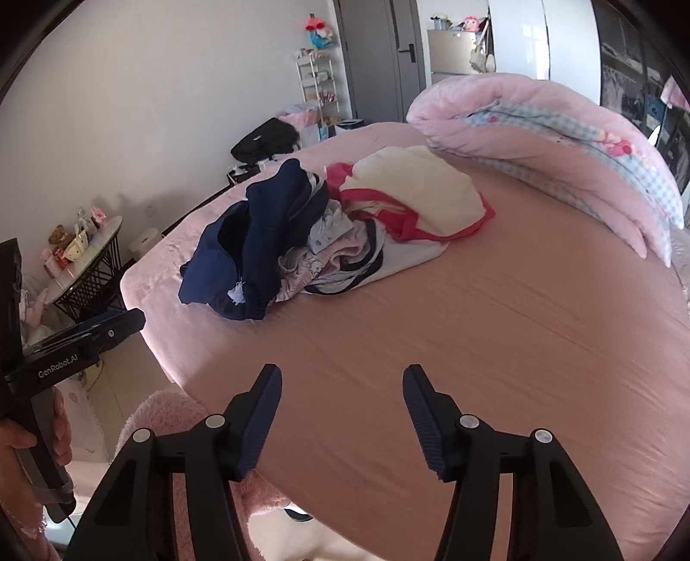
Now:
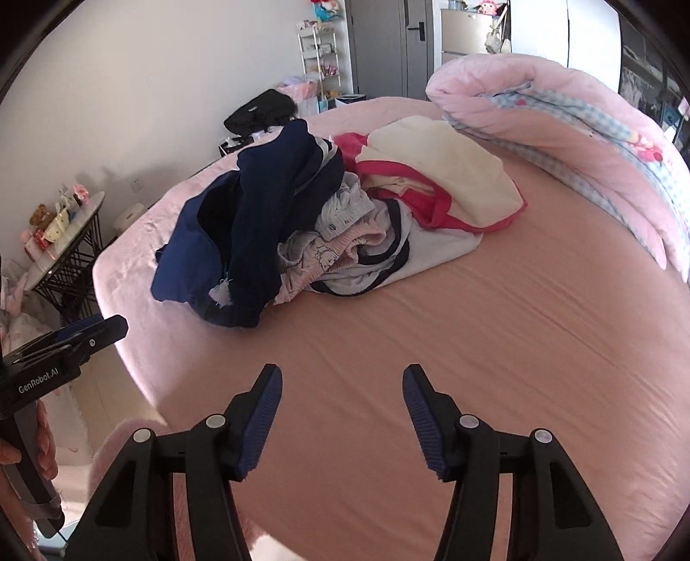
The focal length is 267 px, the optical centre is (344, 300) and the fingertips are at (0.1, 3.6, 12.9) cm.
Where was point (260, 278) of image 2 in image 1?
[264, 283]
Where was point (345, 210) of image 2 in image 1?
[329, 230]
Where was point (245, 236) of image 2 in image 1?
[254, 251]
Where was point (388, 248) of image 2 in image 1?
[364, 257]
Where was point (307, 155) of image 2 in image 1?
[300, 188]
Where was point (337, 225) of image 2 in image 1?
[322, 241]
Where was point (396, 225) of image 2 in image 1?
[372, 239]
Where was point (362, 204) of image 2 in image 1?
[343, 224]
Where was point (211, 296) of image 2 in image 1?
[229, 295]
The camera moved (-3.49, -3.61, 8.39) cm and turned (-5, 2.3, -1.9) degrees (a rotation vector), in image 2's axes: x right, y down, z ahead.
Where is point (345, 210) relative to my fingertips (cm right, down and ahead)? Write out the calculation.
In image 1: (329, 230)
Lens distortion: small
Corrected for the turn = (329, 230) rotated by (5, -2.3, 1.9) degrees = (320, 204)
Parallax in x = 320 - 345 = -25 px
Pixels from centre = 320 - 344 = -24 px
Depth = (focal length * move right - pixels from centre * move ahead) / parallax = (267 * (-3.49) - (-24) * 8.39) / (-25) = (-931.83 - (-201.36)) / (-25) = -730.47 / (-25) = 29.2 cm
Right of the camera: about 0.1 cm
Down from the camera: about -10.2 cm
From the fingertips = (right, down, depth) - fingertips = (0.1, -10.2, 29.2) - (0.1, 3.6, 12.9) = (0.0, -13.8, 16.3) cm
If I closed now, would that point be between the fingertips? no
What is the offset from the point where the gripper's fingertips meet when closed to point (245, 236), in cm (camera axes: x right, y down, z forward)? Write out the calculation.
In image 1: (254, 251)
Lens distortion: too large to triangulate
Estimated depth: about 24.4 cm
Right of the camera: about -9.7 cm
Down from the camera: about -6.3 cm
From the fingertips = (right, down, depth) - fingertips = (-9.7, -6.3, 24.4) - (0.1, 3.6, 12.9) = (-9.8, -9.9, 11.5) cm
If I closed now, would that point be between the fingertips? no
